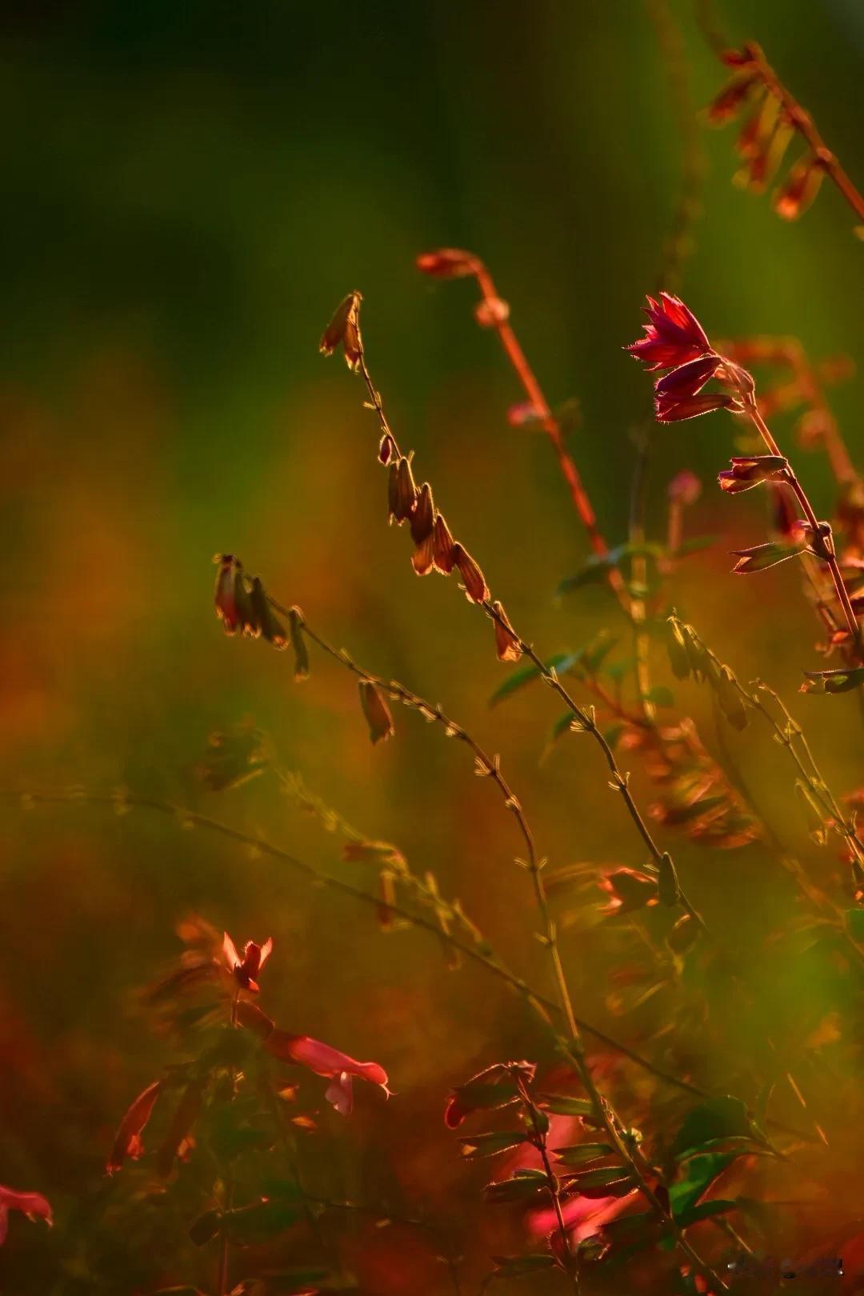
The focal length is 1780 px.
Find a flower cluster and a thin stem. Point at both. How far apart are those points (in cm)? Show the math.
Flower cluster: pixel (686, 365), depth ≈ 33.3 cm
Thin stem: pixel (554, 682), depth ≈ 33.4 cm
Offset in the image plane ≈ 6.4 cm
Depth offset = 33.4 − 33.3 = 0.1 cm
Straight-line distance = √(offset in the image plane² + depth offset²) = √(6.4² + 0.1²) = 6.4 cm
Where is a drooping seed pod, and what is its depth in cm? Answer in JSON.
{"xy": [345, 332], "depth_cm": 34.5}
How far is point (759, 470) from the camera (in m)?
0.326
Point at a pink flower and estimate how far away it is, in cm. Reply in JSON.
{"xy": [326, 1066], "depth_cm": 34.0}
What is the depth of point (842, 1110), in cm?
37.0
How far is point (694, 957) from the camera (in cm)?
36.0
